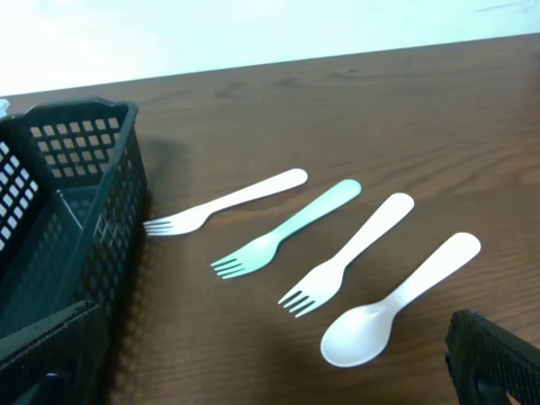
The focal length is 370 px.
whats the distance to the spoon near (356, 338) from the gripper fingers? Close to 161 mm.
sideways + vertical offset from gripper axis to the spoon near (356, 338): In the end effector's frame, pointing the fingers straight at the spoon near (356, 338) calls for a shift of 53 mm right and 108 mm down.
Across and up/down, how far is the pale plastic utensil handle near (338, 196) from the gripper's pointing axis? Shift 58 mm right and 66 mm down.
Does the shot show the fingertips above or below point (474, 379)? The fingertips appear above point (474, 379) in the shot.
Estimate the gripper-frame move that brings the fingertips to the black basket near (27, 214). Move the gripper 227 mm left, 78 mm down and 224 mm forward.
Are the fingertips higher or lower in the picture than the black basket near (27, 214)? The fingertips are lower in the picture.
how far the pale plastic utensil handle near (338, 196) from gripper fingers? I'd put it at 256 mm.
